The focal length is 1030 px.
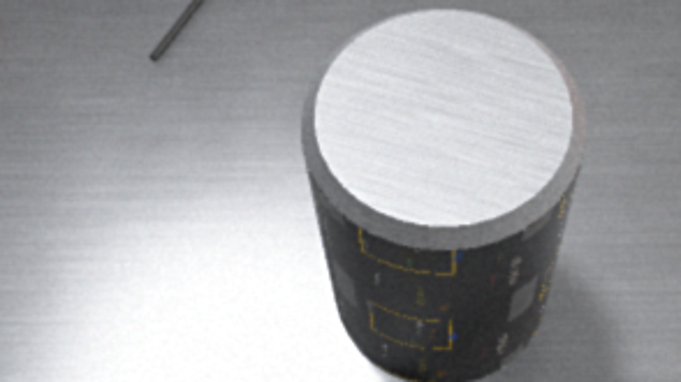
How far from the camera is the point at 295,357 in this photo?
35.0 cm

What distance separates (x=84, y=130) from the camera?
403 mm

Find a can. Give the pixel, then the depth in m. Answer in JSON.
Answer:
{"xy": [441, 188], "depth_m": 0.252}

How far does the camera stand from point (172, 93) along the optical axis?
40.9cm

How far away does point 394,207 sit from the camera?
0.25 meters

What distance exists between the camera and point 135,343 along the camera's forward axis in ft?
1.17
